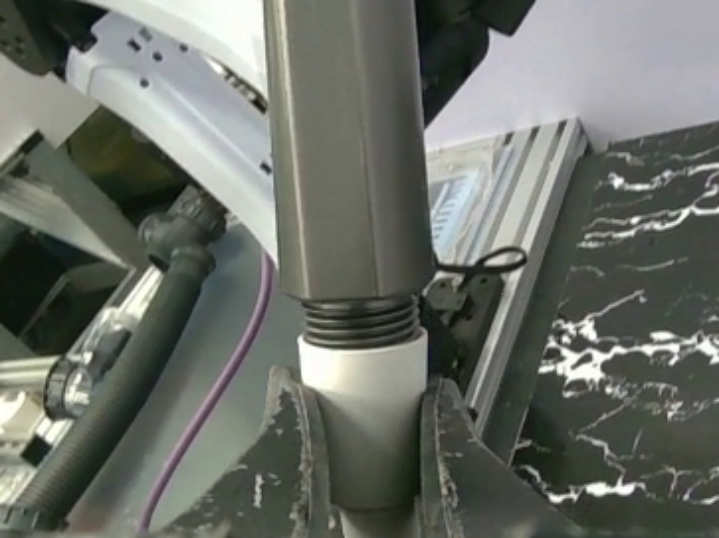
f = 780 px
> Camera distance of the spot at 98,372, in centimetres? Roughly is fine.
81 cm
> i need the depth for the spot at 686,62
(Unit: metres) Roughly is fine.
0.65 m
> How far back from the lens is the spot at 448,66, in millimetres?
305 mm
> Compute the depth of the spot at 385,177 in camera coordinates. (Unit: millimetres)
115 mm
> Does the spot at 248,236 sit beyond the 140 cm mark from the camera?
no
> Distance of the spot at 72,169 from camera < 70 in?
no
